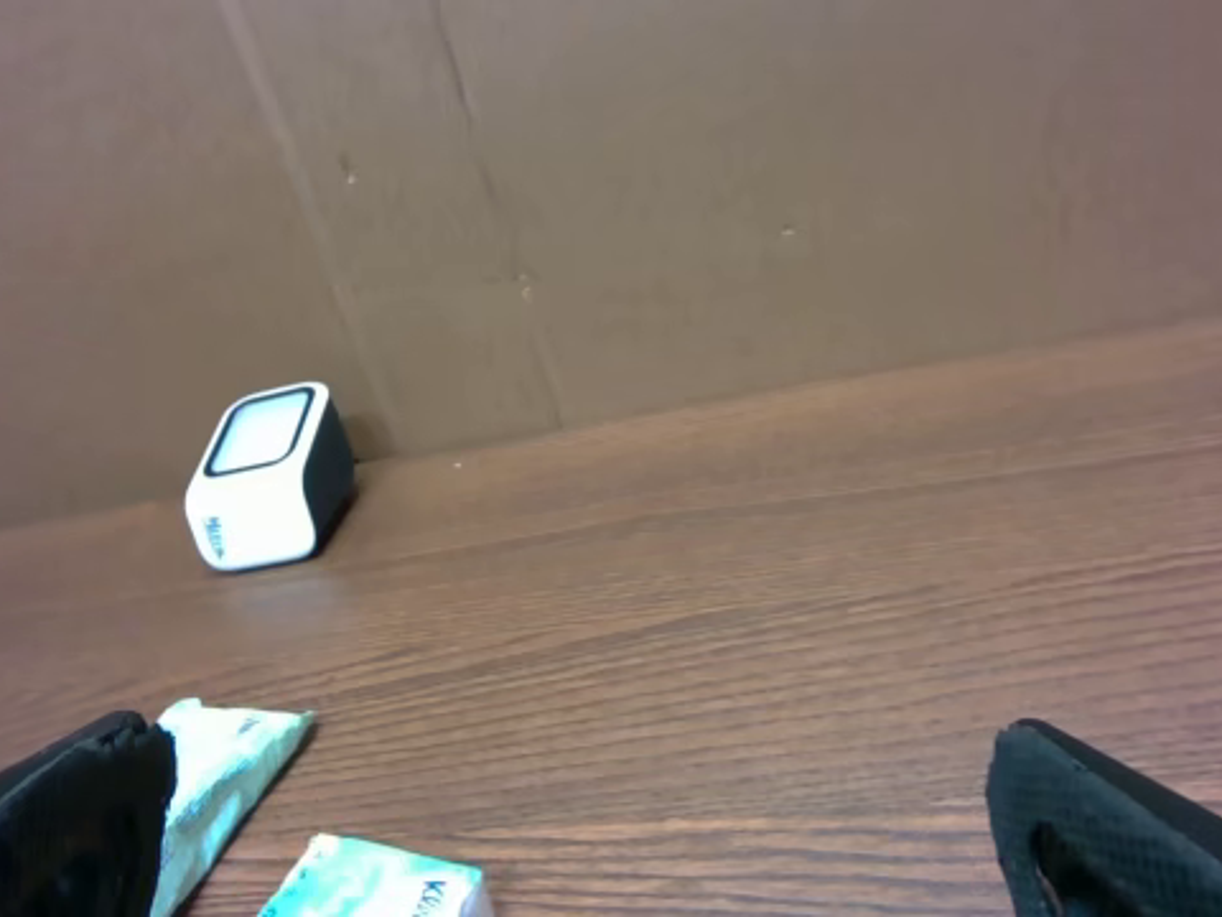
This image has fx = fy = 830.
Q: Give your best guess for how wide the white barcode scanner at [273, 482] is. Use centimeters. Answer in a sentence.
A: In reality, the white barcode scanner at [273, 482] is 12 cm wide.
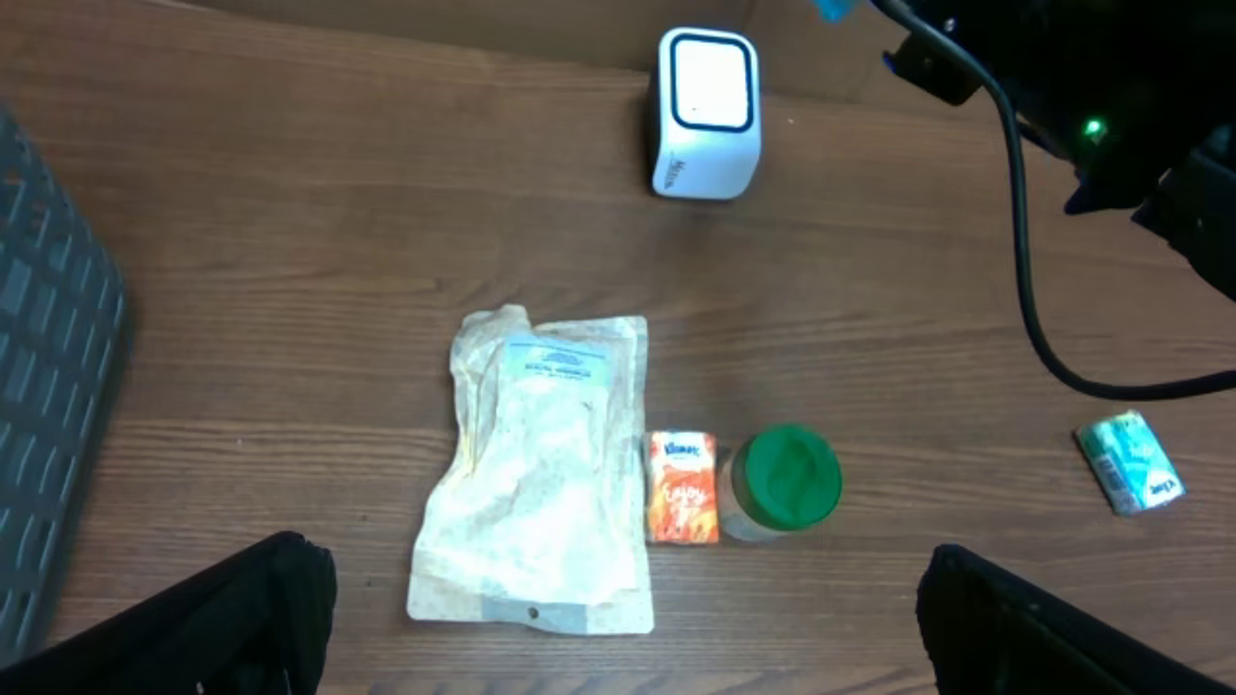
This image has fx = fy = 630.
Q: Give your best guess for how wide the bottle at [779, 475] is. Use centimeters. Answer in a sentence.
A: In reality, the bottle at [779, 475] is 8 cm wide.
